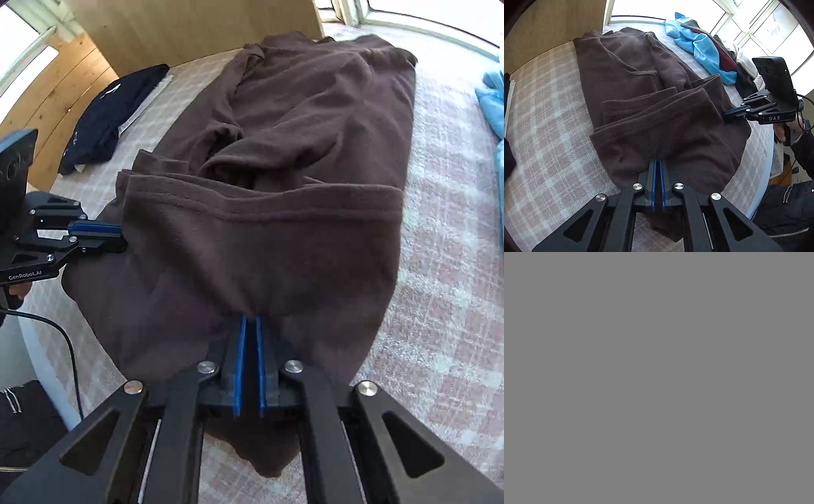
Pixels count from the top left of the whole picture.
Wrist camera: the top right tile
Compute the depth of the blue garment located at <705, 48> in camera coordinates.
The camera is separated from the blue garment located at <705, 48> by 27.0 cm.

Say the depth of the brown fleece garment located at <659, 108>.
Measured from the camera, the brown fleece garment located at <659, 108> is 12.8 cm away.

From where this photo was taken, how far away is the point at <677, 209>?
The point at <677, 209> lies at roughly 6.3 cm from the camera.

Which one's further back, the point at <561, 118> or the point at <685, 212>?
Between the point at <685, 212> and the point at <561, 118>, the one that lies farther from the camera is the point at <561, 118>.

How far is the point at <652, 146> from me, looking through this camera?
The point at <652, 146> lies at roughly 12.3 cm from the camera.

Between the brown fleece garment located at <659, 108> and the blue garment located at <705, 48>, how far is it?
The straight-line distance between the blue garment located at <705, 48> and the brown fleece garment located at <659, 108> is 29.7 cm.

